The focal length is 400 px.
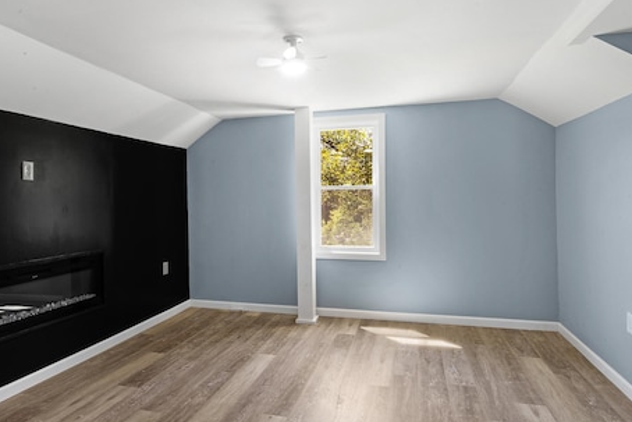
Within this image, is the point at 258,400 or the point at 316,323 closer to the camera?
the point at 258,400

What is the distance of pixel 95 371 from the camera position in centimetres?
314

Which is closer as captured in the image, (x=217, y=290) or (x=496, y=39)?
(x=496, y=39)

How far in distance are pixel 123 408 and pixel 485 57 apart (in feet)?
11.2

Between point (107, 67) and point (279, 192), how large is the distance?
90.7 inches

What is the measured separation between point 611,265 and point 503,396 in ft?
4.07

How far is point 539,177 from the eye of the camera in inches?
161

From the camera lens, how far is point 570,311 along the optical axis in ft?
12.6

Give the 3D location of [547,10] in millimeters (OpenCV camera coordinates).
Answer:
(1214, -1058, 2160)

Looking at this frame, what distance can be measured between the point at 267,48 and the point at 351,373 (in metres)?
2.45

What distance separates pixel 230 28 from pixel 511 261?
347cm

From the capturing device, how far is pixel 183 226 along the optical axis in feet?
16.0

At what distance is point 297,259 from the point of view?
14.8ft

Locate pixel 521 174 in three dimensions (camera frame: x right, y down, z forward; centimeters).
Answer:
(203, -37, 411)

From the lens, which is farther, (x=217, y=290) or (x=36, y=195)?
(x=217, y=290)

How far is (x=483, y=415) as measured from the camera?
8.44 feet

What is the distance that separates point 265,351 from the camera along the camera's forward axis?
359 centimetres

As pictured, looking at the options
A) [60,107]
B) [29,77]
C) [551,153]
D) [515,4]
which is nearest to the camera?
[515,4]

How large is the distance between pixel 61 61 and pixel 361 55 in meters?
1.98

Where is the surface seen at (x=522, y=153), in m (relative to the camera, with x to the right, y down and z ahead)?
(2.04, -0.57, 4.10)

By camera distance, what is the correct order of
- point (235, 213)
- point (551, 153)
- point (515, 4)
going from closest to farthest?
point (515, 4) → point (551, 153) → point (235, 213)

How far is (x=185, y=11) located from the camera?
2.01 meters

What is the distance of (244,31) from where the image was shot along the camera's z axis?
2.27 m
